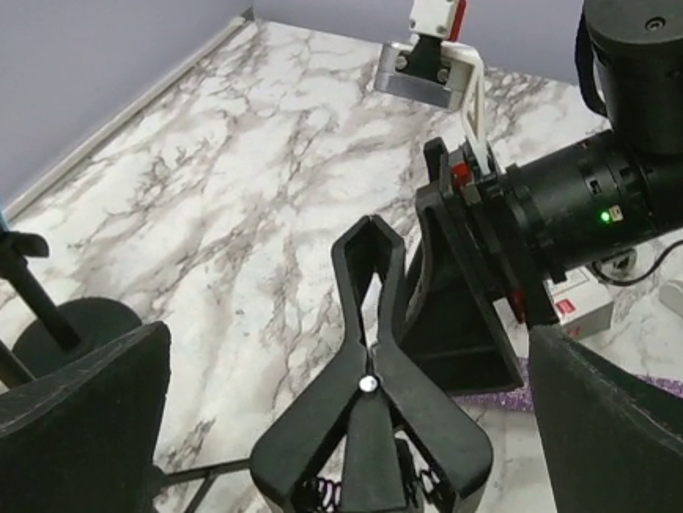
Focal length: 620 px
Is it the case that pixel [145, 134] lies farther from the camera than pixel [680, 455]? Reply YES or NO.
YES

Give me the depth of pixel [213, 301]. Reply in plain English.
From where the picture was taken, pixel [213, 301] is about 56.5 centimetres away.

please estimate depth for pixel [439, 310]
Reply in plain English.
The distance from the camera to pixel [439, 310] is 27.7 centimetres.

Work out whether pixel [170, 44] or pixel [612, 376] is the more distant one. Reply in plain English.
From the camera's viewpoint, the farther of pixel [170, 44] and pixel [612, 376] is pixel [170, 44].

